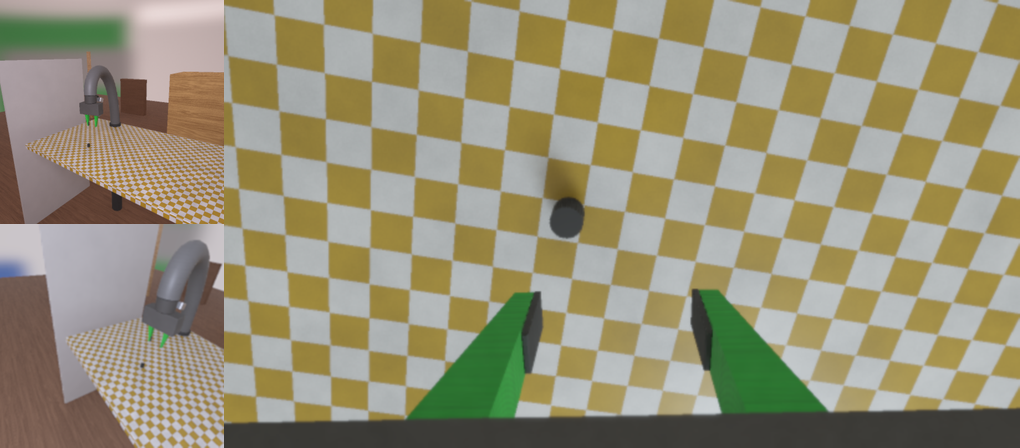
the spot at pixel (925, 313) distance from lens (inches):
11.5
the cap at (567, 218) distance to camera (inches):
9.8
the spot at pixel (580, 18) depth (inches):
9.2
the spot at pixel (846, 343) depth beyond the spot at pixel (953, 12) (inches):
2.5
shallower of the spot at pixel (257, 322) and the spot at pixel (489, 93):
spot at pixel (489, 93)
distance camera to the spot at pixel (548, 239) (inches):
10.7
